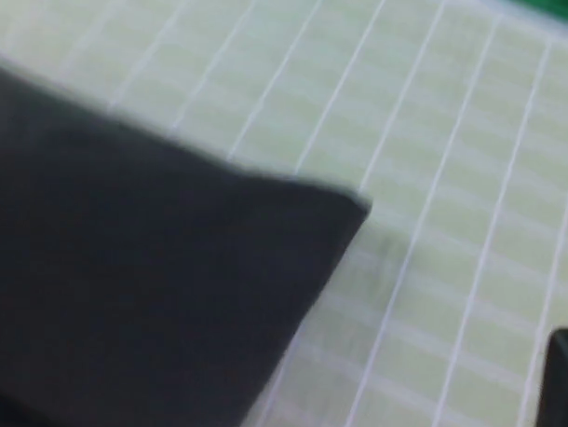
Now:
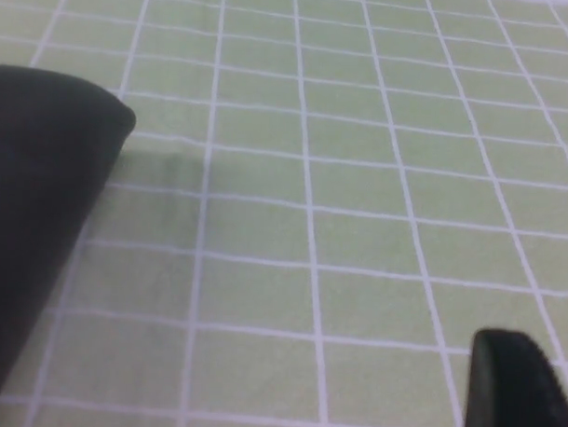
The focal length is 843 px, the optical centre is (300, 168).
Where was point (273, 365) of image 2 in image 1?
[403, 418]
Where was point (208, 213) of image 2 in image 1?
[399, 288]
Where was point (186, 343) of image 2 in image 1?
[357, 386]
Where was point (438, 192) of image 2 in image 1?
out of view
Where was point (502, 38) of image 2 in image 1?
out of view
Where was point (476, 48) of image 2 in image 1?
out of view
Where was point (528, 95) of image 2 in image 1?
out of view
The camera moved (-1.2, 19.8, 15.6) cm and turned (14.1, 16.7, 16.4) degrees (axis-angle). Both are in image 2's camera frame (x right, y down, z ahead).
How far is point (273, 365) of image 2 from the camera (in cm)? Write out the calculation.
In image 1: (403, 418)
Lens distortion: small
Without the rotation = (403, 418) rotated by (-14.1, -16.7, -16.4) degrees = (261, 654)
Shift in y = 654 - 365 = 289 px
Pixels from centre = 654 - 168 = 486 px
Depth = (focal length · move down - pixels from centre · move ahead) / shift = (843 · 19.8 - 486 · 15.6) / 289 = (16691.4 - 7581.6) / 289 = 9109.8 / 289 = 31.5 cm
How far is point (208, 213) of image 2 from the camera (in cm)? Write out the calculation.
In image 1: (399, 288)
Lens distortion: small
Without the rotation = (399, 288) rotated by (-14.1, -16.7, -16.4) degrees = (216, 511)
Shift in y = 511 - 213 = 298 px
Pixels from centre = 511 - 168 = 343 px
Depth = (focal length · move down - pixels from centre · move ahead) / shift = (843 · 19.8 - 343 · 15.6) / 298 = (16691.4 - 5350.8) / 298 = 11340.6 / 298 = 38.1 cm
